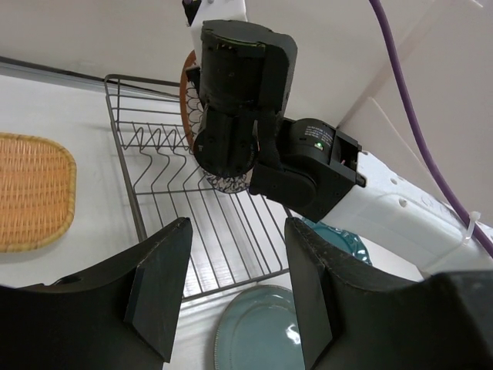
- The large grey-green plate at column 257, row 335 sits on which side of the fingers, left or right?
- right
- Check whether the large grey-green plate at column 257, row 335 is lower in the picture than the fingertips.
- yep
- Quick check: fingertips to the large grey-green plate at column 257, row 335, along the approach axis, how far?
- 36 millimeters
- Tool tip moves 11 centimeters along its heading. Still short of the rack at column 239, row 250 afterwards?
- yep
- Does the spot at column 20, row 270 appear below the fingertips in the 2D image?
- yep
